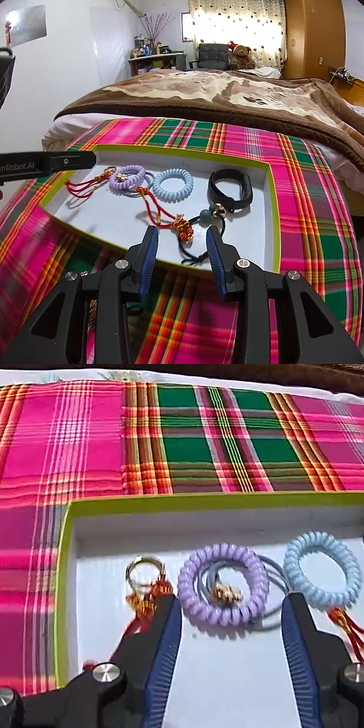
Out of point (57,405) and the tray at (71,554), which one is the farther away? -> point (57,405)
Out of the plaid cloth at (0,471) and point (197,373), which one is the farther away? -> point (197,373)
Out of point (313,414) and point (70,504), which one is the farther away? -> point (313,414)
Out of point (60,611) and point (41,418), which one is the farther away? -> point (41,418)
